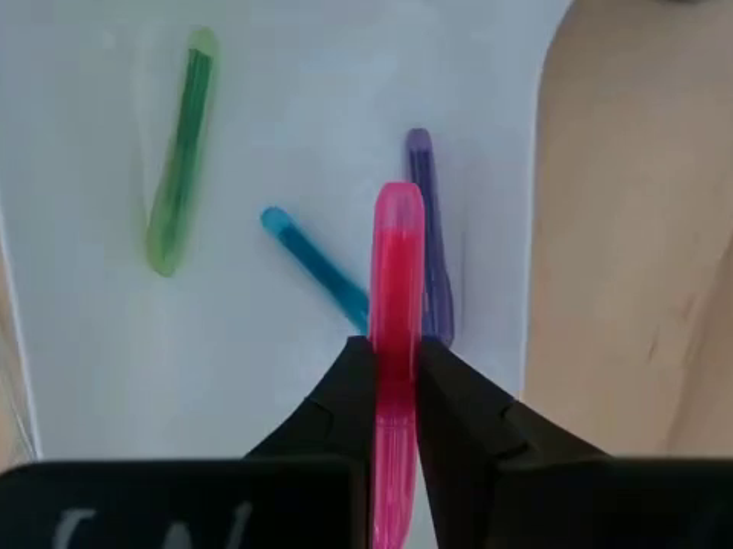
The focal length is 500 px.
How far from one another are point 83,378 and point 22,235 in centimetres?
6.2

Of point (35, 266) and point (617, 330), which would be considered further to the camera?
point (617, 330)

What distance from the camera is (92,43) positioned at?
0.176m

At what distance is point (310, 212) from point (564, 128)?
0.349ft

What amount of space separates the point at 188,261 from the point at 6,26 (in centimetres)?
10.6

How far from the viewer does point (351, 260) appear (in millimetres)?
198

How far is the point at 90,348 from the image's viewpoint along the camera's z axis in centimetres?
19.7

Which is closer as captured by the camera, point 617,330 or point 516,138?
point 516,138

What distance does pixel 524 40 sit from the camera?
0.191m

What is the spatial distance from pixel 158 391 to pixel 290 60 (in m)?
0.141

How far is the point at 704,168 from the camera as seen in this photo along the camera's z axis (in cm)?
20.8

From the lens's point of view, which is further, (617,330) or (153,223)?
(617,330)

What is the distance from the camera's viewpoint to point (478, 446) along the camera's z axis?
2.50 inches

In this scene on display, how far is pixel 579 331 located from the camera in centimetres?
21.7

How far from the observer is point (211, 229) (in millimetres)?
190

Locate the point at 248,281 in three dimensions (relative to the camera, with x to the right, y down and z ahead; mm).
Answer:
(-47, 3, 195)

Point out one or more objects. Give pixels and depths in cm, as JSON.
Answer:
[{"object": "pink marker", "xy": [394, 290], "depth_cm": 10.1}]

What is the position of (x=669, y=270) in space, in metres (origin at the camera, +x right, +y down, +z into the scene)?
(0.130, -0.002, 0.216)
